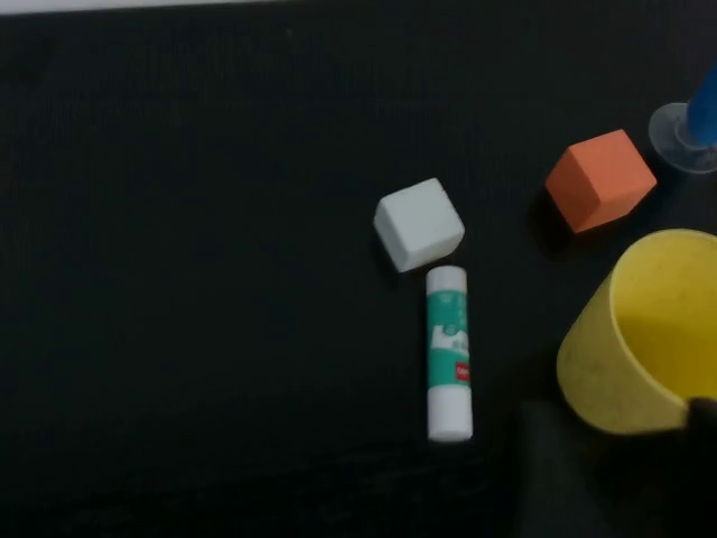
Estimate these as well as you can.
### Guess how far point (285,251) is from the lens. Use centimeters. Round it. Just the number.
37

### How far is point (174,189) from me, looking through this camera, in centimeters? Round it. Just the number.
38

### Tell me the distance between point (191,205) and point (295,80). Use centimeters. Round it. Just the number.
11

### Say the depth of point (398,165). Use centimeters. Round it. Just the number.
41

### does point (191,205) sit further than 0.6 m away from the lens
No.

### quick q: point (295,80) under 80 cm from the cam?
Yes.

